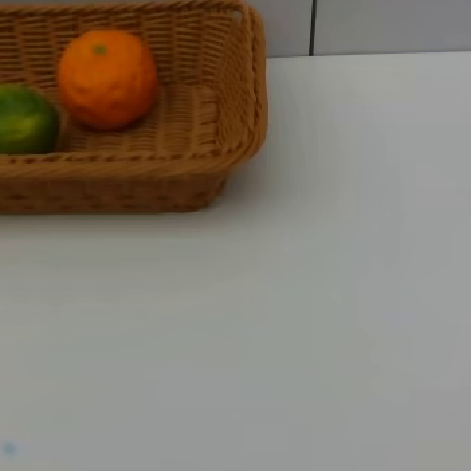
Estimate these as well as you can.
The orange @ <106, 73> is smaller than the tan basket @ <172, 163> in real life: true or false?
true

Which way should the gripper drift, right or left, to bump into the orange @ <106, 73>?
left

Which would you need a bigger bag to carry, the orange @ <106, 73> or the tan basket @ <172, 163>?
the tan basket

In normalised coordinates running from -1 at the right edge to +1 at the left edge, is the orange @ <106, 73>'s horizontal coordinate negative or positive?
positive

